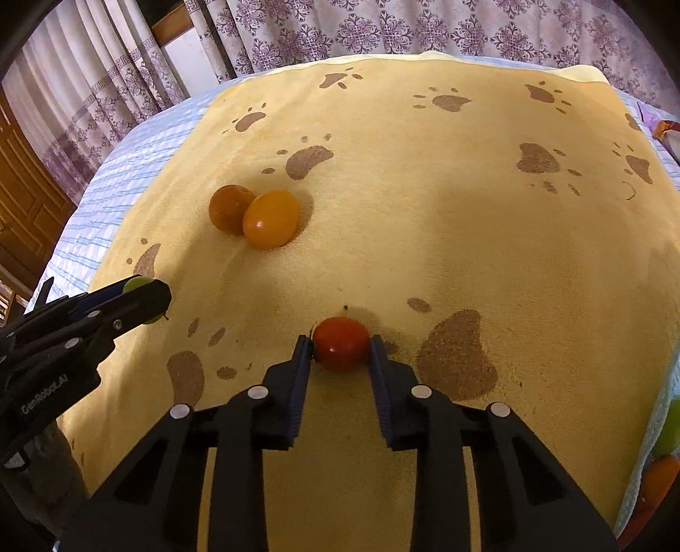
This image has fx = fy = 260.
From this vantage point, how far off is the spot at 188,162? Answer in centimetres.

about 26.3 cm

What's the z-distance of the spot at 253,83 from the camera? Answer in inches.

about 12.8 in

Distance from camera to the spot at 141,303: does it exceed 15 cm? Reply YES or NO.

NO

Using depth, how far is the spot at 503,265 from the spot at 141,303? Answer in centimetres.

about 18.7 cm

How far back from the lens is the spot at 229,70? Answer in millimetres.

about 535 mm

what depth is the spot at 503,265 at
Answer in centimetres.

about 11.8 cm

